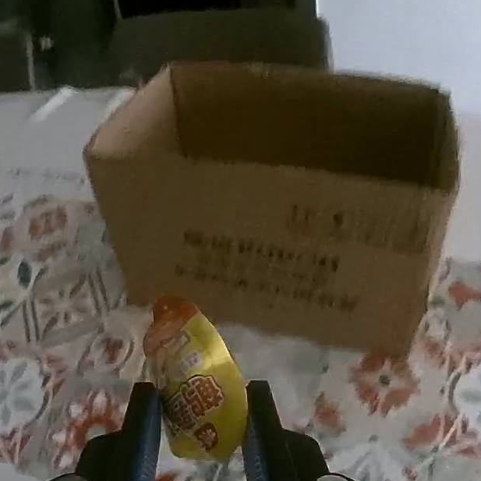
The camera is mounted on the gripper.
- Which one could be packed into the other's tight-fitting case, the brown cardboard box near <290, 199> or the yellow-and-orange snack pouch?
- The yellow-and-orange snack pouch.
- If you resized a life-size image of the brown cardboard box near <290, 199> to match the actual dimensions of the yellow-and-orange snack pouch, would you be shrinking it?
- Yes.
